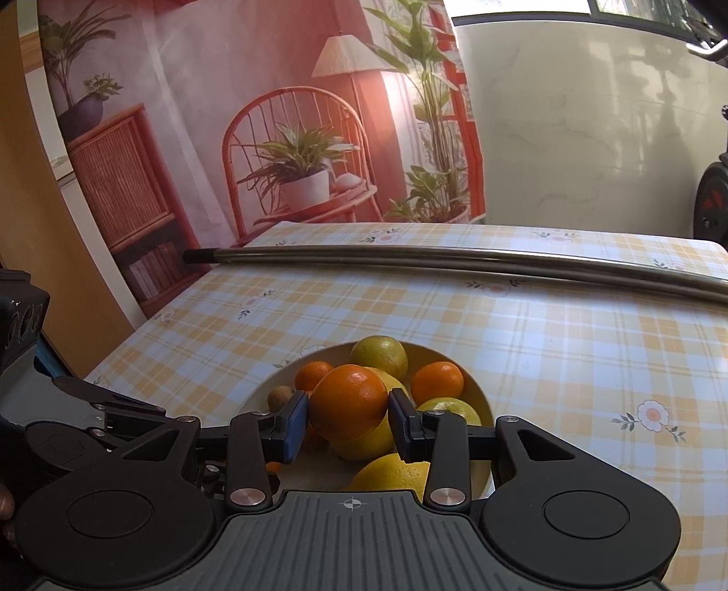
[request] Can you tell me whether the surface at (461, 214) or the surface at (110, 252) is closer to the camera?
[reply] The surface at (110, 252).
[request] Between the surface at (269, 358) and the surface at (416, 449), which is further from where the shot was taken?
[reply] The surface at (269, 358).
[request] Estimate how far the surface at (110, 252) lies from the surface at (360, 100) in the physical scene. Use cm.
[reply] Around 76.6 centimeters.
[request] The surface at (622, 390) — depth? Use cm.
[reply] Around 20.0 centimeters.
